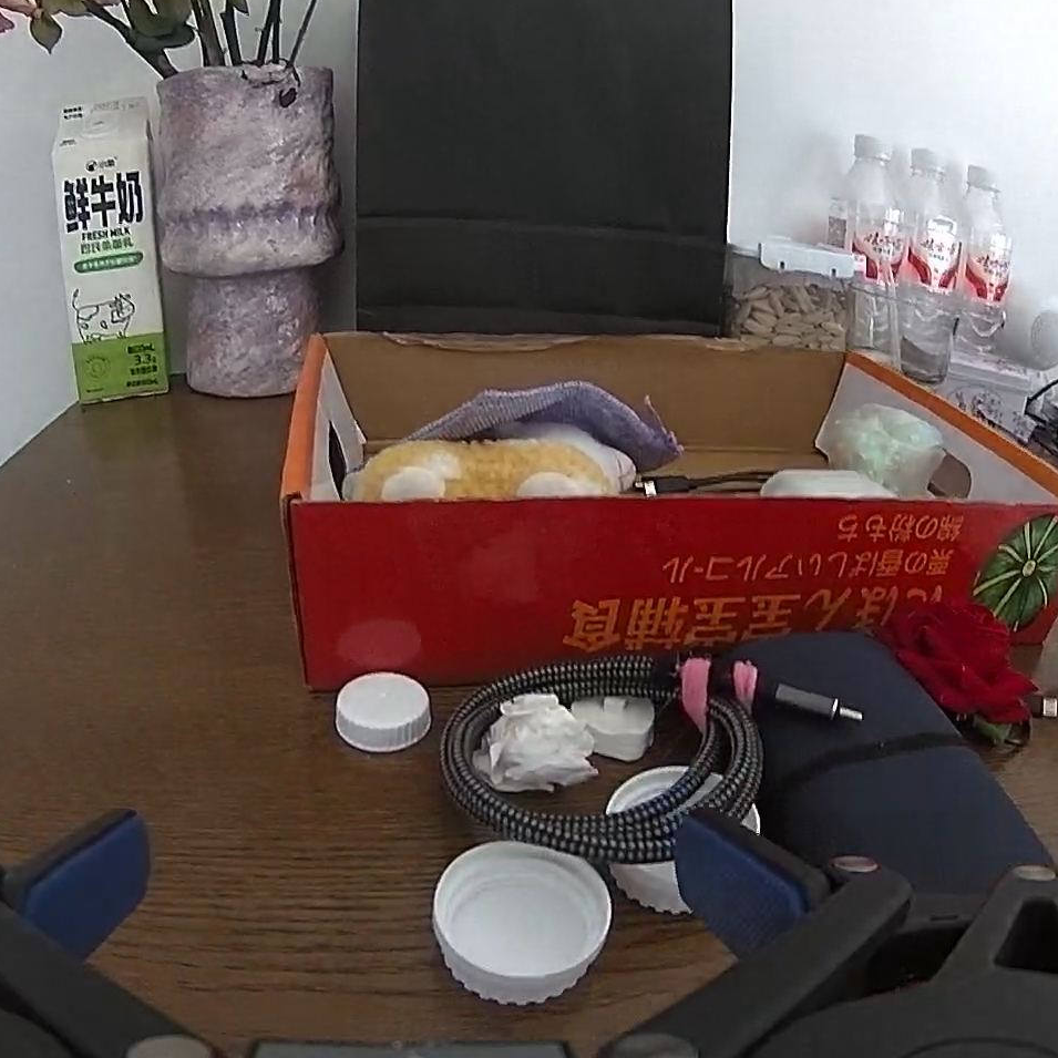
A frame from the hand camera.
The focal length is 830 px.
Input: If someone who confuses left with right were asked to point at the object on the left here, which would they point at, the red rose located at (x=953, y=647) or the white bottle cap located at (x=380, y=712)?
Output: The red rose
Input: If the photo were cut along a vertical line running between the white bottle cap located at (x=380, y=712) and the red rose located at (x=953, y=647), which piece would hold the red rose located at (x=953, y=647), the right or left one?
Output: Right
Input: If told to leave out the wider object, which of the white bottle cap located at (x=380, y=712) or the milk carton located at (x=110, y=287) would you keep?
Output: The white bottle cap
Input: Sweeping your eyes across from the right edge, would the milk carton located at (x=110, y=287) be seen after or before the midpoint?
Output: After
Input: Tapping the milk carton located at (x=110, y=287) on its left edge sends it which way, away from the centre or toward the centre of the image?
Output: Toward the centre
